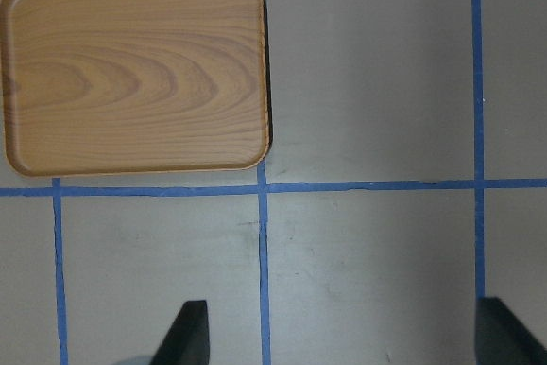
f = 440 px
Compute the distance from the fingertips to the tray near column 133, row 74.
0.42 metres

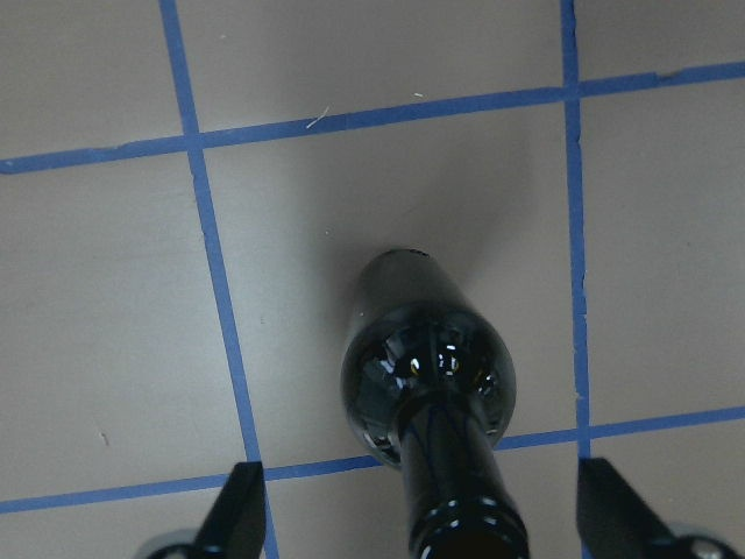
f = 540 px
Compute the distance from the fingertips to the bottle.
0.04 metres

